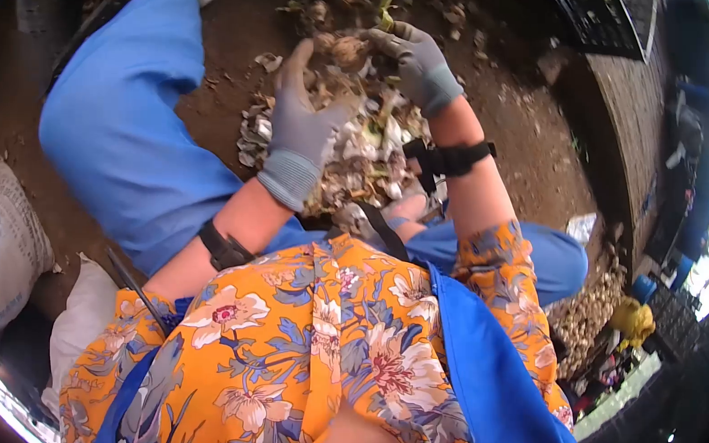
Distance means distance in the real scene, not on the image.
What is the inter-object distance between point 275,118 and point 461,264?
0.275 meters

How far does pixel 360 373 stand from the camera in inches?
6.22

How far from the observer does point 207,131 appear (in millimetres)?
522

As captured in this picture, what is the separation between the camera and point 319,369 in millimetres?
155

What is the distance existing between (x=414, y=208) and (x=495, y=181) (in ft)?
1.054

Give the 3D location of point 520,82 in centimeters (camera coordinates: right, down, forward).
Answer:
(44.6, -35.9, 57.6)

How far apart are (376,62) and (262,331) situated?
32.9cm

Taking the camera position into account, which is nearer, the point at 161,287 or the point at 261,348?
the point at 261,348

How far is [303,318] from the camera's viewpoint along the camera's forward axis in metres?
0.182

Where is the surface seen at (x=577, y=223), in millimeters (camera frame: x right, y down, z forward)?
(970, 31, 925)

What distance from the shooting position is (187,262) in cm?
24.8

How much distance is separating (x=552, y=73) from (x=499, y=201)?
56.6cm

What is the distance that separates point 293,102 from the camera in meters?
0.246

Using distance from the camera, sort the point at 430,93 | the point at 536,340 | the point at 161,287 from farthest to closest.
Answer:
the point at 430,93, the point at 161,287, the point at 536,340

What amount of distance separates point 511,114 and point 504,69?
0.406 feet

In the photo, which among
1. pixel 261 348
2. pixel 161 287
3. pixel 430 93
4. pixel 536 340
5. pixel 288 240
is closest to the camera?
pixel 261 348

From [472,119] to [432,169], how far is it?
80mm

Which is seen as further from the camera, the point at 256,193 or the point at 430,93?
the point at 430,93

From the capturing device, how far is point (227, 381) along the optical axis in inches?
5.16

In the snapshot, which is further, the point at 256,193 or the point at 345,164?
the point at 345,164

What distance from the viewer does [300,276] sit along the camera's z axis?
19.9 centimetres

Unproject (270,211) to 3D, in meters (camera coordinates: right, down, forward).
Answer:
(-0.079, -0.009, 0.256)

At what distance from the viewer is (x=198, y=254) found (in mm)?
251
